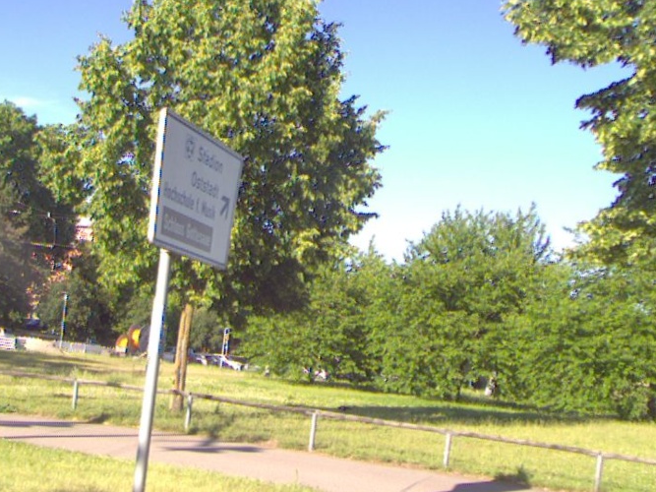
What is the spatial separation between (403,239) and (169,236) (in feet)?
137

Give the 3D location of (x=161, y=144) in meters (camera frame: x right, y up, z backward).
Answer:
(-1.37, 0.79, -8.02)

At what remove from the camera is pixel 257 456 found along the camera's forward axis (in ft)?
47.8

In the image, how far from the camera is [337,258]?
19.3 m

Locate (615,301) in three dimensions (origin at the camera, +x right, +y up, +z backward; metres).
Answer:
(11.67, -2.28, -41.25)

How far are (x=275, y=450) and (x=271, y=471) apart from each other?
2.70m

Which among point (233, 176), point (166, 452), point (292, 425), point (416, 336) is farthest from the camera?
point (416, 336)

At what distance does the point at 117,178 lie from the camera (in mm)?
18404

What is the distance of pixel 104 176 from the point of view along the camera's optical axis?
59.3ft

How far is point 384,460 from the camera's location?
1561cm

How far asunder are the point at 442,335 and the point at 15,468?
39.3 metres

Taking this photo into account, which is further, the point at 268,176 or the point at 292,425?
the point at 292,425

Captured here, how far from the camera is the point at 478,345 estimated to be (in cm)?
4593

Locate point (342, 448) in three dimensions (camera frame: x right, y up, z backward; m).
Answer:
(0.24, -3.25, -16.09)

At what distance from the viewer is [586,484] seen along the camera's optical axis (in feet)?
50.6

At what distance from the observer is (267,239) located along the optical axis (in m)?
20.3

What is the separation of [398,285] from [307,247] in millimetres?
29112

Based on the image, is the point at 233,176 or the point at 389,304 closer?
the point at 233,176

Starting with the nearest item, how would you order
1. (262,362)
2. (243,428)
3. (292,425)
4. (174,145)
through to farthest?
(174,145), (243,428), (292,425), (262,362)

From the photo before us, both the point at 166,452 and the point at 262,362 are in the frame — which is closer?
the point at 166,452

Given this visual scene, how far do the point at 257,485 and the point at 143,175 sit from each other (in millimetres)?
10938

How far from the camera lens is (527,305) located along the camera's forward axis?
4178 cm

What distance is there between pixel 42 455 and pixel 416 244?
40.6 m
